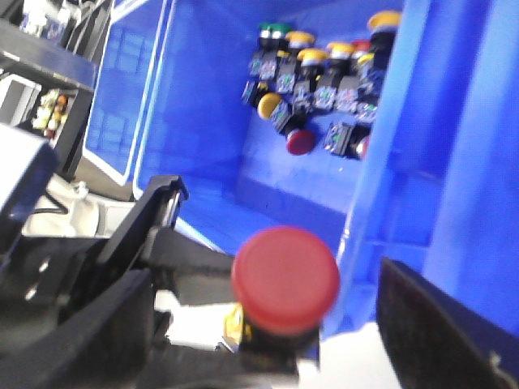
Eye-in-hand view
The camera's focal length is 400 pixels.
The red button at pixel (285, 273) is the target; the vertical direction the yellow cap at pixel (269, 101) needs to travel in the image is down.
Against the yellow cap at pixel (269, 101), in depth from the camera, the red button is closer.
